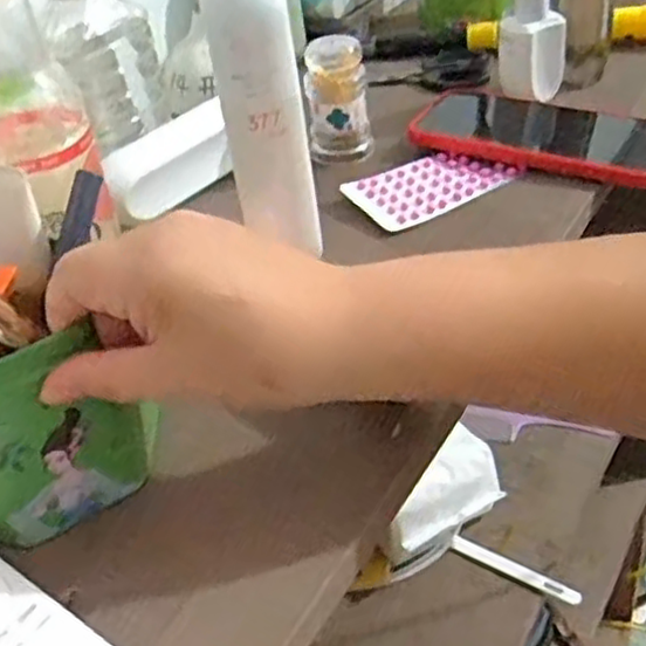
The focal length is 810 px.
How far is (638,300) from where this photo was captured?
12.08 inches

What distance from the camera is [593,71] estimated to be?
0.65 m

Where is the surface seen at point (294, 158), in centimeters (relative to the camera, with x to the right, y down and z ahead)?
(-1.5, -8.6, 42.5)

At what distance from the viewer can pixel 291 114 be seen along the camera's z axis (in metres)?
0.41

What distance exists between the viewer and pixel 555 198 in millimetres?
498

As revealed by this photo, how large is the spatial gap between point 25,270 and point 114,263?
0.10 m

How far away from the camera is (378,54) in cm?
71.8

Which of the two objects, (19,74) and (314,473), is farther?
(19,74)

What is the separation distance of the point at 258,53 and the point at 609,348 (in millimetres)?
210

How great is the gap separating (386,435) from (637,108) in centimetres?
44.2

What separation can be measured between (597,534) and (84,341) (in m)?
0.95

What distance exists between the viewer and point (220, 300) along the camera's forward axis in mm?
271

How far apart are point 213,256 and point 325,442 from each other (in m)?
0.12

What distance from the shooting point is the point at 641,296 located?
307 millimetres

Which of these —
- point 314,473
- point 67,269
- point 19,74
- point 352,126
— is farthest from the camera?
point 352,126

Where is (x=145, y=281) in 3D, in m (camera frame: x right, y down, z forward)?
(-0.060, -0.014, 0.270)

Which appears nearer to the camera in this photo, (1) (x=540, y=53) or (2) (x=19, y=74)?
(2) (x=19, y=74)

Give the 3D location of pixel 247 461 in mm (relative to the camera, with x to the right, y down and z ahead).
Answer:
(-34, 61, 357)

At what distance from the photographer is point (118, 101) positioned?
59.4 cm

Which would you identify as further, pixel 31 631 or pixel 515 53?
pixel 515 53

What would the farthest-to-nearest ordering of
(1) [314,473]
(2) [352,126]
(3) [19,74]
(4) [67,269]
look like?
(2) [352,126] → (3) [19,74] → (1) [314,473] → (4) [67,269]

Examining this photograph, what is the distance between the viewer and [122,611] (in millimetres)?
303

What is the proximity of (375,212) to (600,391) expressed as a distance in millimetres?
228
